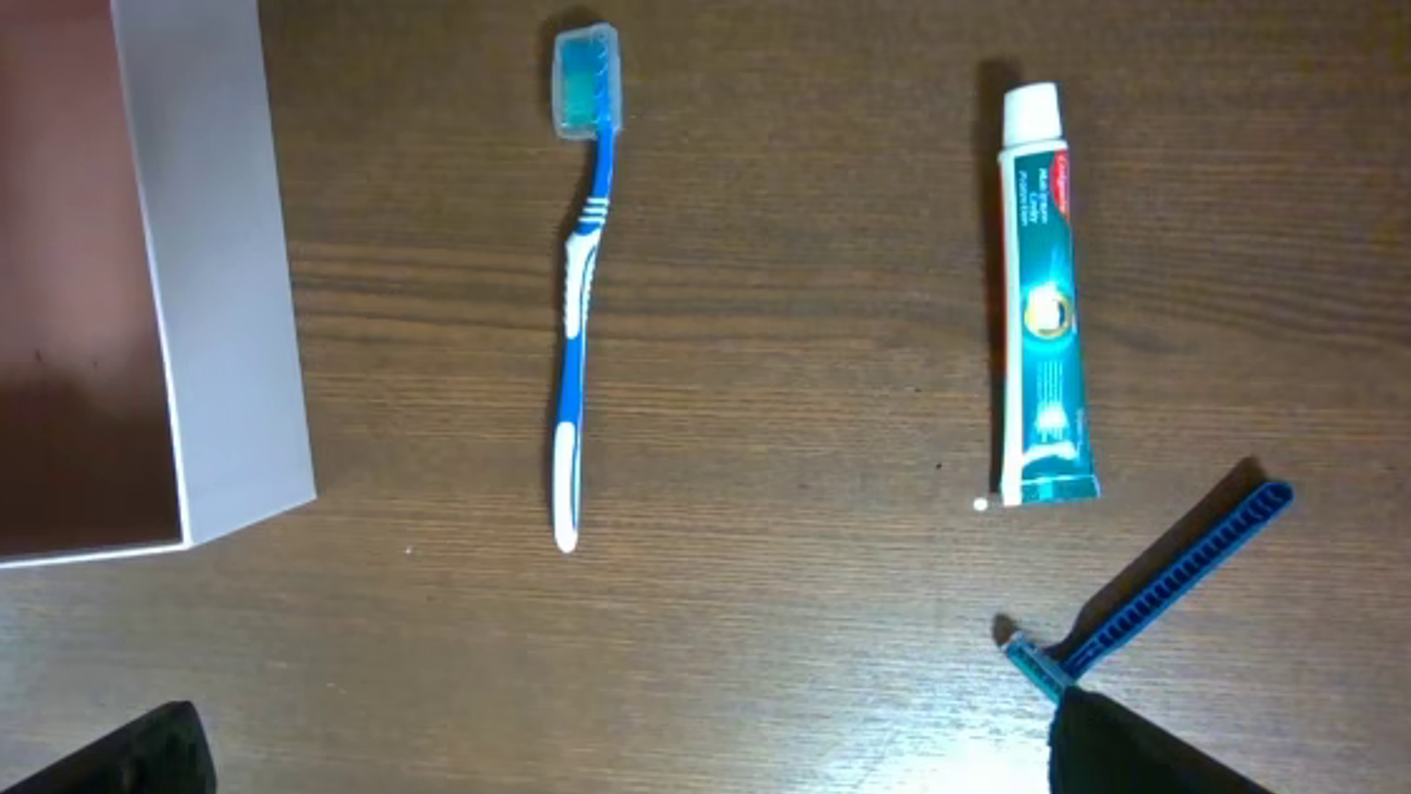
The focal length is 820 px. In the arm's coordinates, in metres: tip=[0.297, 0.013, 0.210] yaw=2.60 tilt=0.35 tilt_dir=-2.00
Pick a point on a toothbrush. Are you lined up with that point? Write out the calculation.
Toothbrush: at (588, 99)
Going straight down, the gripper lands at: (625, 494)
Offset right in the image ≈ -0.014 m
Offset up in the image ≈ 0.143 m
Image right, in the arm's axes = (cos(yaw), sin(yaw)) = (cos(2.60), sin(2.60)) = (-0.857, 0.516)
Image up, in the arm's axes = (-sin(yaw), cos(yaw)) = (-0.516, -0.857)
Move = offset right * image right + offset up * image up = -0.014 * (-0.857, 0.516) + 0.143 * (-0.516, -0.857) = (-0.062, -0.130) m
Goal = tip + move = (0.297, 0.013) + (-0.062, -0.130) = (0.235, -0.117) m
Distance to move = sqrt((-0.062)^2 + (-0.130)^2) = 0.144 m
Lined up (within 0.02 m)? 0.144 >= 0.02, so no
